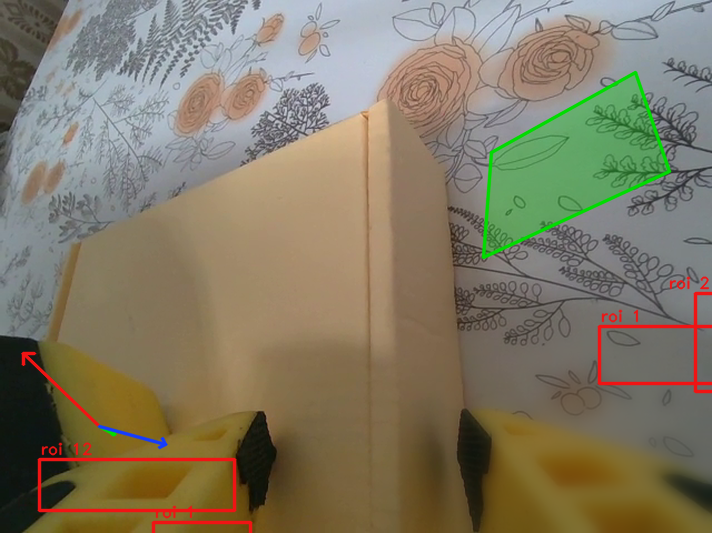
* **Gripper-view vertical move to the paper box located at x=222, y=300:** up
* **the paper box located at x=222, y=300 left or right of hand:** left
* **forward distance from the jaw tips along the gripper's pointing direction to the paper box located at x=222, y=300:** 3.1 centimetres
